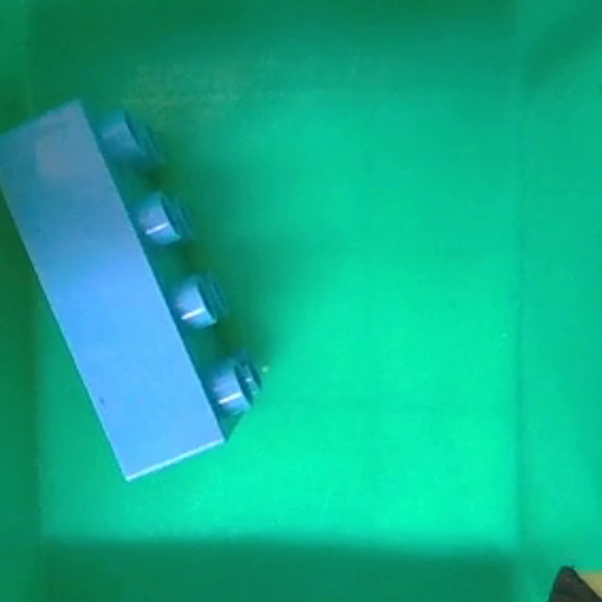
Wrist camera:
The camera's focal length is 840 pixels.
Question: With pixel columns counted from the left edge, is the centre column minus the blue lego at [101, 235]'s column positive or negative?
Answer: Positive.

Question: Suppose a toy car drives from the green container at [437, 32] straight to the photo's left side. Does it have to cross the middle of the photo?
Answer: Yes.

